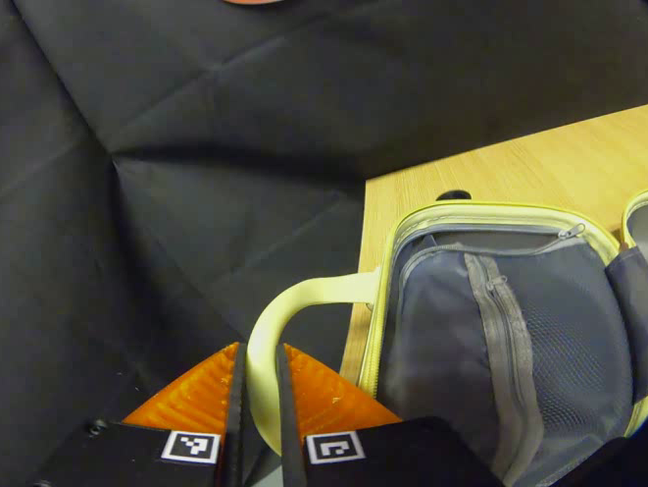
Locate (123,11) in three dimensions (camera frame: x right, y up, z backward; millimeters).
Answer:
(-316, 451, -306)

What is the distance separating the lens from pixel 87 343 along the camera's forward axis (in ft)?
1.189

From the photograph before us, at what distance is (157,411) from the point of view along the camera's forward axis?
0.080m

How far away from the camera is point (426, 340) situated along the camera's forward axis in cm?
24.2

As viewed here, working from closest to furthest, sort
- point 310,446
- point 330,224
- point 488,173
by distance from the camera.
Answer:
point 310,446
point 488,173
point 330,224

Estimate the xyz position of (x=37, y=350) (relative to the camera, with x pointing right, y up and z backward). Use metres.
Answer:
(-0.387, -0.190, -0.280)

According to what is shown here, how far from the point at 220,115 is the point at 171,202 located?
21.4 centimetres

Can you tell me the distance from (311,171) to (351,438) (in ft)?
1.843

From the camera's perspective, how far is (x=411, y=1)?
0.309 metres

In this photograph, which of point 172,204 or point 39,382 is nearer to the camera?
point 39,382

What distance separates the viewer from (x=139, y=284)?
1.628 ft

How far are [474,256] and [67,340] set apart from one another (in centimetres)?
54.6

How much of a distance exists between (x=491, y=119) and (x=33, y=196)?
0.795 metres

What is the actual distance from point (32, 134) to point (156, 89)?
0.248 meters

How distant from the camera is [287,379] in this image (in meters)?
0.116

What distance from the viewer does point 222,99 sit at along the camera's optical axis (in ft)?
1.499

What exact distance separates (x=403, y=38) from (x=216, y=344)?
0.733 metres

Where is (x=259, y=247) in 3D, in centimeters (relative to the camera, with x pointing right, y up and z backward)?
(-13.2, -1.1, -63.4)

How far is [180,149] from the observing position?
1.690 ft

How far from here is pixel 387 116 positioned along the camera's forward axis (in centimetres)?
48.2

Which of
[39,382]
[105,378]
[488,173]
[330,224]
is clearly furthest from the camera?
[330,224]

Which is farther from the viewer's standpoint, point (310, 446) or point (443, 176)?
point (443, 176)

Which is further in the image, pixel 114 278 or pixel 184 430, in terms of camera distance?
pixel 114 278
